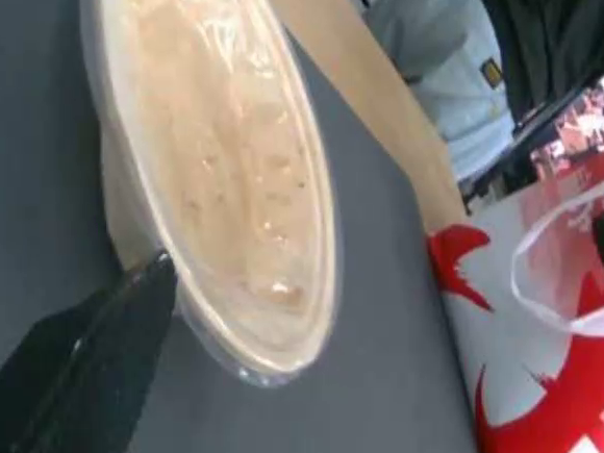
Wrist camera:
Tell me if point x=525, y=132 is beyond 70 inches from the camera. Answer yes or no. No
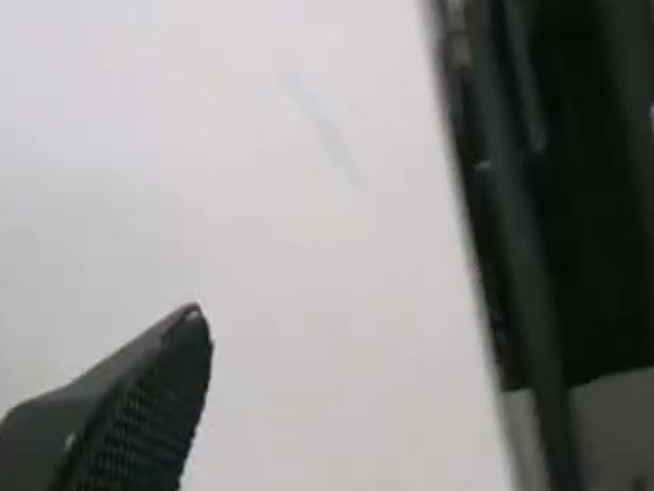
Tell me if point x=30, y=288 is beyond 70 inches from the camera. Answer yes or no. No
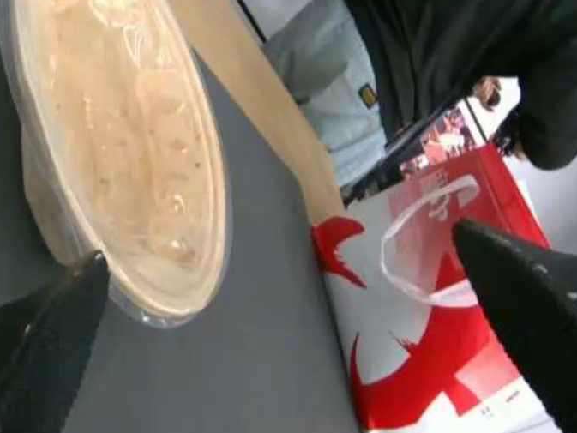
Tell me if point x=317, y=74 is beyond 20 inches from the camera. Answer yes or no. Yes
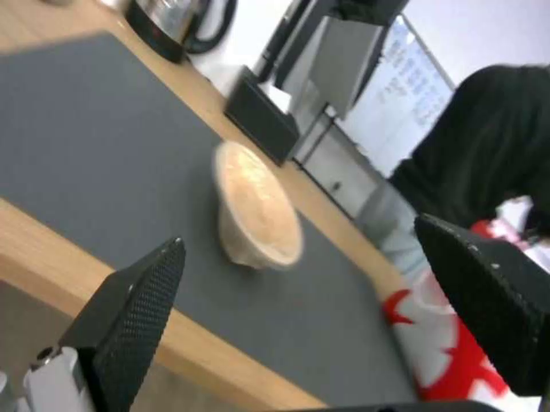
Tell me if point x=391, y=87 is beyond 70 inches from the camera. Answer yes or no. Yes
